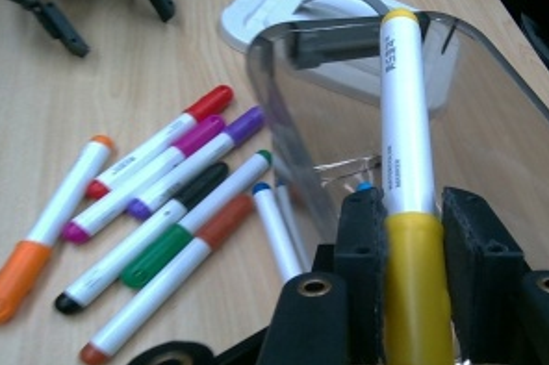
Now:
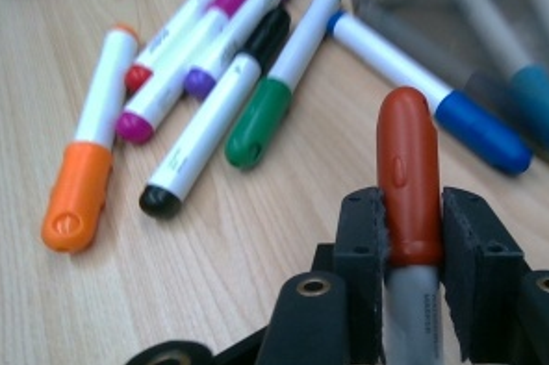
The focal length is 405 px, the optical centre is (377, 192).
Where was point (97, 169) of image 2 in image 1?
[35, 264]
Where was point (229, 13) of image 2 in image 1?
[185, 155]
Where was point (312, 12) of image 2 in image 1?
[239, 172]
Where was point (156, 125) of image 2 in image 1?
[94, 234]
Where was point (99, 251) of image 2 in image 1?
[13, 325]
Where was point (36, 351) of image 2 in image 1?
out of view
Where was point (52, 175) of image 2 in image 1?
[4, 248]
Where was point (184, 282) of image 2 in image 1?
out of view
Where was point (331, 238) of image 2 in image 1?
out of view
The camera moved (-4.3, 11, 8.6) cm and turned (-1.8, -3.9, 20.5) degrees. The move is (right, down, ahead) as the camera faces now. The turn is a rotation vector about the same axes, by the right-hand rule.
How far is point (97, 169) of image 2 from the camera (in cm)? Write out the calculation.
In image 1: (35, 264)
Lens distortion: small
Without the rotation = (35, 264) rotated by (1.8, 3.9, -20.5) degrees = (123, 352)
Parallax in y = 352 - 169 = 183 px
Pixels from centre = 352 - 192 = 160 px
Depth = (focal length × move down - pixels from centre × move ahead) / parallax = (405 × 11 - 160 × 8.6) / 183 = (4455 - 1376) / 183 = 3079 / 183 = 16.8 cm
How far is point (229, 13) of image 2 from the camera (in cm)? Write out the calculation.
In image 1: (185, 155)
Lens distortion: small
Without the rotation = (185, 155) rotated by (1.8, 3.9, -20.5) degrees = (214, 207)
Parallax in y = 207 - 13 = 194 px
Pixels from centre = 207 - 192 = 15 px
Depth = (focal length × move down - pixels from centre × move ahead) / parallax = (405 × 11 - 15 × 8.6) / 194 = (4455 - 129) / 194 = 4326 / 194 = 22.3 cm
